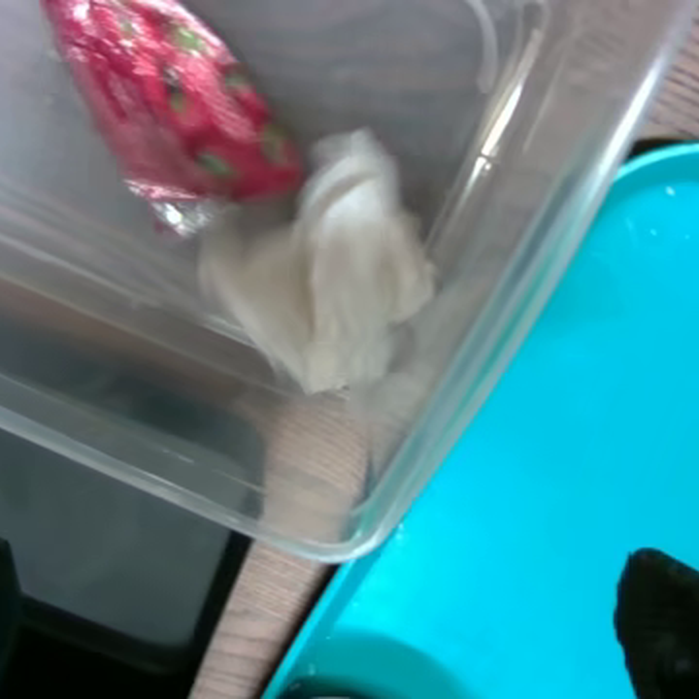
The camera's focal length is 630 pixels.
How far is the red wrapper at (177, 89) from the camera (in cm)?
22.8
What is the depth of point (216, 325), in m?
0.27
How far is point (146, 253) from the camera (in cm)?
26.3
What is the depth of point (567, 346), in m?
0.26
